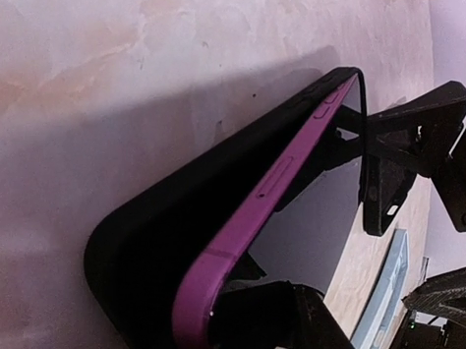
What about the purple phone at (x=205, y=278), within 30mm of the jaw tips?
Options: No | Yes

No

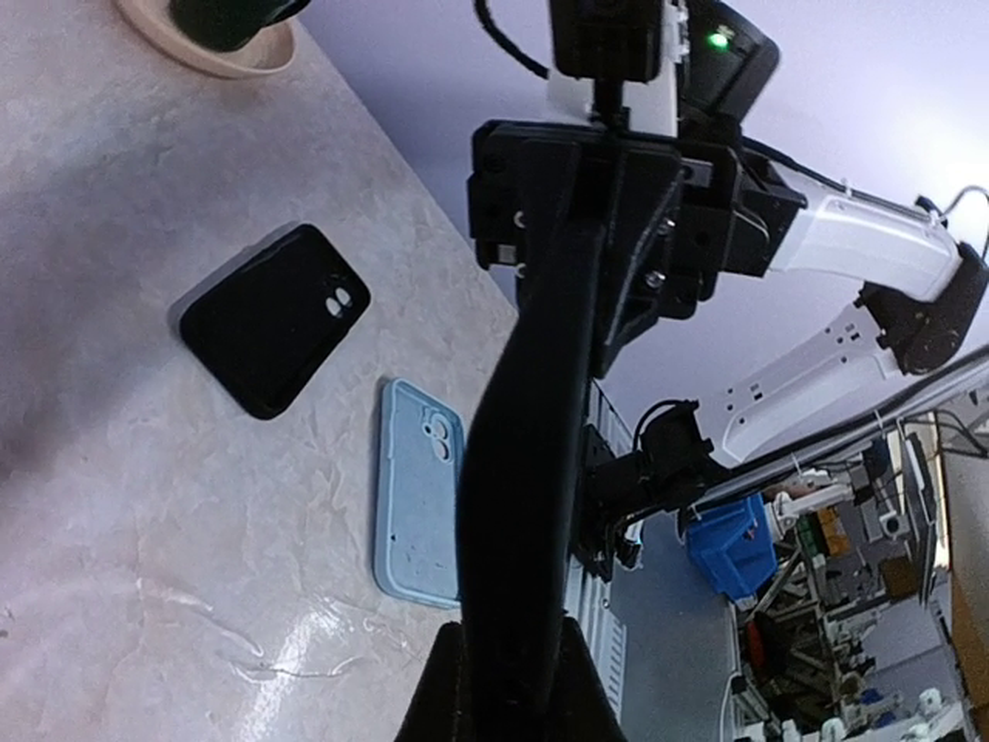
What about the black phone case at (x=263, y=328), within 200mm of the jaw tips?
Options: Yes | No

No

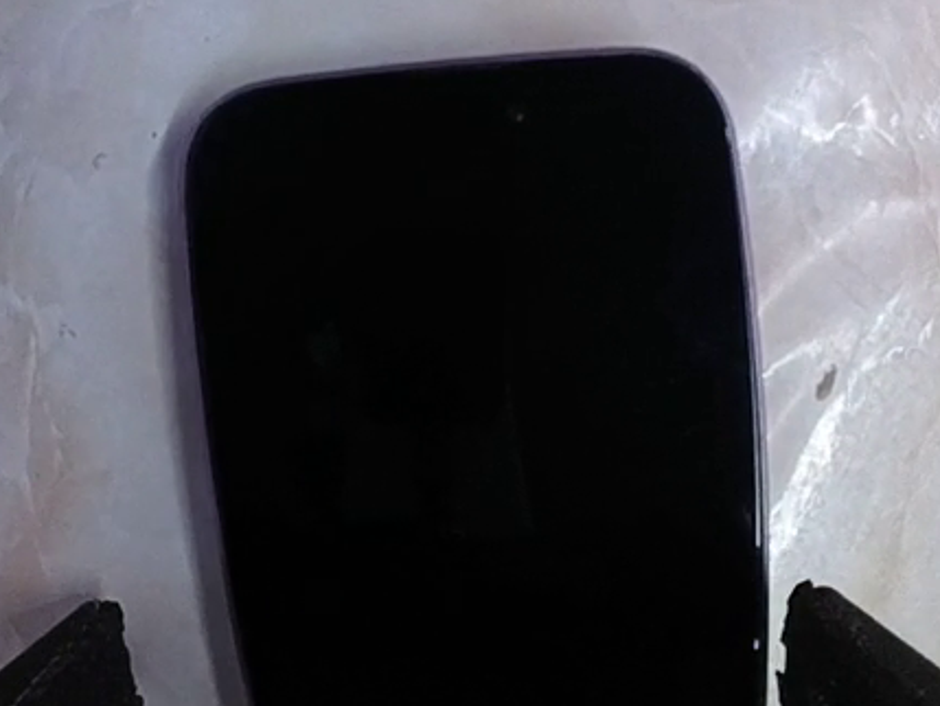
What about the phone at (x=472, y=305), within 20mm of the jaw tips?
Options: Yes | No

No

